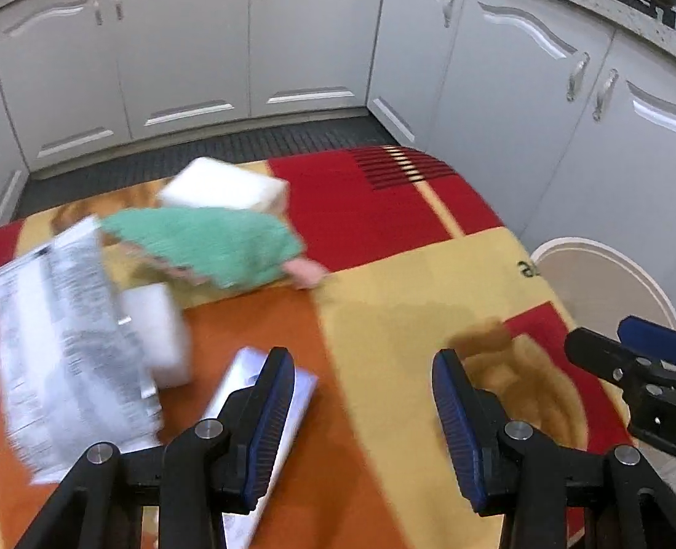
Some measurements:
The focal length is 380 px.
distance from camera to point (566, 153):
62.9 cm
distance from camera to point (476, 25):
74.3 cm
distance from camera to point (610, 435):
19.6 cm
